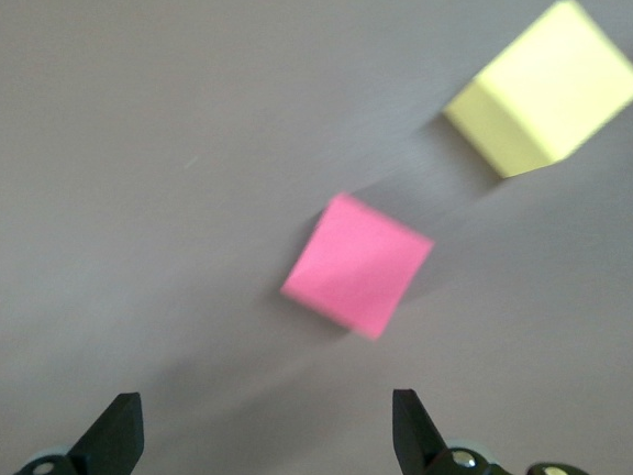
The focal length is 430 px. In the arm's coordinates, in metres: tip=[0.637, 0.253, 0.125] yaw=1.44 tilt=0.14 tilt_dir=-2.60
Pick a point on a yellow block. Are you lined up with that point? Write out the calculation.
Yellow block: at (563, 79)
Where the gripper would land: (295, 329)
Gap right in the image ≈ 0.148 m
Gap up in the image ≈ 0.142 m
Image right, in the arm's axes = (cos(yaw), sin(yaw)) = (cos(1.44), sin(1.44)) = (0.130, 0.991)
Image up, in the arm's axes = (-sin(yaw), cos(yaw)) = (-0.991, 0.130)
Move = gap right × image right + gap up × image up = 0.148 × (0.130, 0.991) + 0.142 × (-0.991, 0.130) = (-0.121, 0.165) m
Target = tip + move = (0.637, 0.253) + (-0.121, 0.165) = (0.516, 0.418) m
Length of the move = √((-0.121)² + 0.165²) = 0.205 m
Lined up (within 0.02 m)? 0.205 ≥ 0.02, so no
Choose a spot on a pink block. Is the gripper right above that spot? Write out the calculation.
Pink block: at (357, 264)
Where the gripper would land: (295, 329)
Gap right in the image ≈ 0.039 m
Gap up in the image ≈ 0.047 m
Image right, in the arm's axes = (cos(yaw), sin(yaw)) = (cos(1.44), sin(1.44)) = (0.130, 0.991)
Image up, in the arm's axes = (-sin(yaw), cos(yaw)) = (-0.991, 0.130)
Move = gap right × image right + gap up × image up = 0.039 × (0.130, 0.991) + 0.047 × (-0.991, 0.130) = (-0.042, 0.045) m
Target = tip + move = (0.637, 0.253) + (-0.042, 0.045) = (0.595, 0.298) m
Length of the move = √((-0.042)² + 0.045²) = 0.062 m
Lined up (within 0.02 m)? 0.062 ≥ 0.02, so no
